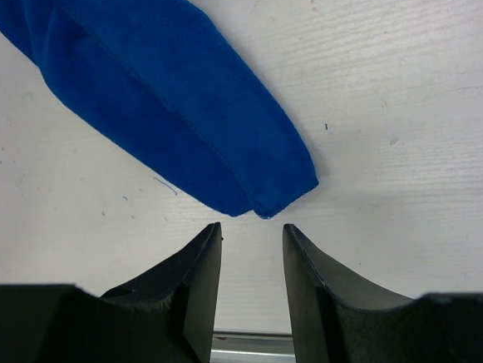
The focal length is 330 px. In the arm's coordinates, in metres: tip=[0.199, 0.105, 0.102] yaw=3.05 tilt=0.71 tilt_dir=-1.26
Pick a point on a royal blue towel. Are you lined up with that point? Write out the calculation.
Royal blue towel: at (135, 60)
Where the gripper would land if lowered vertically: (291, 191)
Gap right in the picture ≈ -0.107 m
Gap up in the picture ≈ 0.089 m
Picture right, in the arm's axes = (cos(yaw), sin(yaw)) = (cos(3.05), sin(3.05)) = (-0.996, 0.091)
Picture up, in the arm's axes = (-sin(yaw), cos(yaw)) = (-0.091, -0.996)
Move = gap right * picture right + gap up * picture up = -0.107 * (-0.996, 0.091) + 0.089 * (-0.091, -0.996) = (0.098, -0.098) m
New position = tip + move = (0.199, 0.105) + (0.098, -0.098) = (0.297, 0.007) m
Distance to move = sqrt(0.098^2 + (-0.098)^2) = 0.139 m
Lined up (within 0.02 m)? 0.139 >= 0.02, so no
